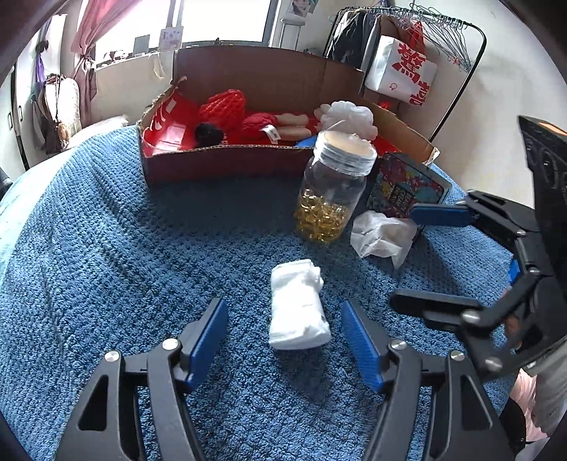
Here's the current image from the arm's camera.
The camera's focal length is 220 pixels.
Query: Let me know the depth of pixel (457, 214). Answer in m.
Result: 0.129 m
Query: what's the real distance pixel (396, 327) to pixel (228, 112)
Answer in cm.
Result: 28.8 cm
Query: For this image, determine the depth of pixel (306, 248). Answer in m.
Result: 0.152 m
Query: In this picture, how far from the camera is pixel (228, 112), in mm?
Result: 234 mm
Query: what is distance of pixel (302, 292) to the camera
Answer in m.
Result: 0.108 m
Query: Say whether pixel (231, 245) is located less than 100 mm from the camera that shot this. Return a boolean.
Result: false
